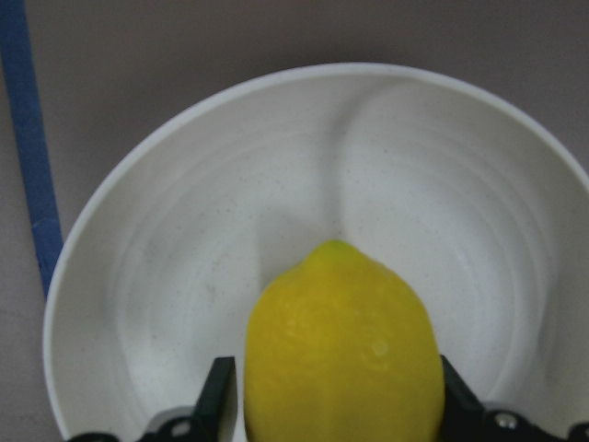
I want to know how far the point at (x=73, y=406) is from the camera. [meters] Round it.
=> 0.14 meters.
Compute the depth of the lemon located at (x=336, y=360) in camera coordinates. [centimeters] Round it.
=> 11 centimeters.
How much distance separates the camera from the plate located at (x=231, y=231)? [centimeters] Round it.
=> 15 centimeters.
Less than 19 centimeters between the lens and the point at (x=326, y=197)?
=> Yes.
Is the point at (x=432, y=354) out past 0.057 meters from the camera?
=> Yes.
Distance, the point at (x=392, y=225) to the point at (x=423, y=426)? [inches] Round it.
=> 3 inches.
